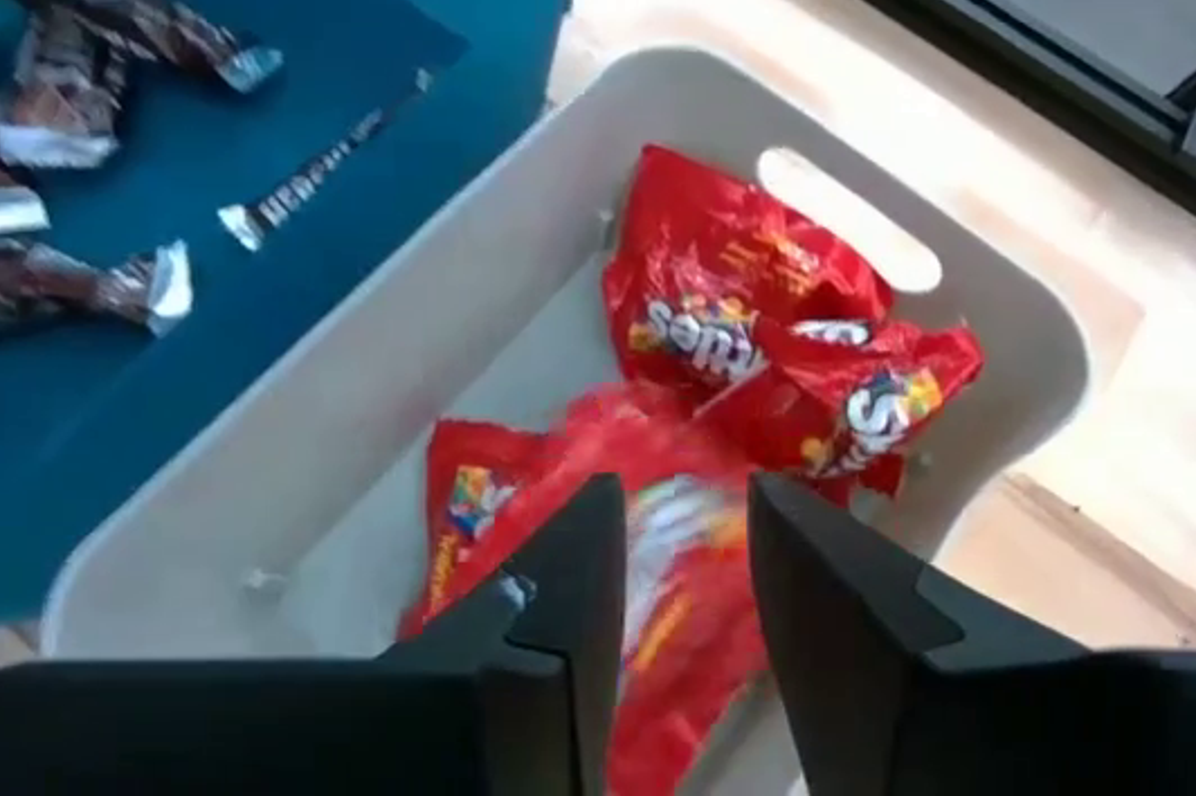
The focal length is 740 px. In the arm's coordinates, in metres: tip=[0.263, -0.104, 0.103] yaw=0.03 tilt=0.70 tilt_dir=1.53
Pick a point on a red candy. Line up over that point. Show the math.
Red candy: at (662, 558)
Where the gripper would land: (654, 565)
Error right in the image: about 0.002 m
Error up in the image: about 0.002 m
Image right, in the arm's axes = (cos(yaw), sin(yaw)) = (cos(0.03), sin(0.03)) = (1.000, 0.030)
Image up, in the arm's axes = (-sin(yaw), cos(yaw)) = (-0.030, 1.000)
Move = error right * image right + error up * image up = 0.002 * (1.000, 0.030) + 0.002 * (-0.030, 1.000) = (0.002, 0.002) m
Goal = tip + move = (0.263, -0.104) + (0.002, 0.002) = (0.265, -0.102) m
Length of the move = sqrt(0.002^2 + 0.002^2) = 0.003 m
Lined up before moving (within 0.02 m)? 0.003 < 0.02, so yes
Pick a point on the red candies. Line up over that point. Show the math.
Red candies: at (785, 358)
Where the gripper would land: (654, 565)
Error right in the image: about 0.027 m
Error up in the image: about 0.044 m
Image right, in the arm's axes = (cos(yaw), sin(yaw)) = (cos(0.03), sin(0.03)) = (1.000, 0.030)
Image up, in the arm's axes = (-sin(yaw), cos(yaw)) = (-0.030, 1.000)
Move = error right * image right + error up * image up = 0.027 * (1.000, 0.030) + 0.044 * (-0.030, 1.000) = (0.026, 0.045) m
Goal = tip + move = (0.263, -0.104) + (0.026, 0.045) = (0.289, -0.059) m
Length of the move = sqrt(0.026^2 + 0.045^2) = 0.052 m
Lined up before moving (within 0.02 m)? 0.052 >= 0.02, so no
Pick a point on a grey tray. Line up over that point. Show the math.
Grey tray: at (999, 324)
Where the gripper would land: (654, 565)
Error right in the image: about 0.083 m
Error up in the image: about 0.057 m
Image right, in the arm's axes = (cos(yaw), sin(yaw)) = (cos(0.03), sin(0.03)) = (1.000, 0.030)
Image up, in the arm's axes = (-sin(yaw), cos(yaw)) = (-0.030, 1.000)
Move = error right * image right + error up * image up = 0.083 * (1.000, 0.030) + 0.057 * (-0.030, 1.000) = (0.081, 0.059) m
Goal = tip + move = (0.263, -0.104) + (0.081, 0.059) = (0.344, -0.045) m
Length of the move = sqrt(0.081^2 + 0.059^2) = 0.100 m
Lined up before moving (within 0.02 m)? 0.100 >= 0.02, so no
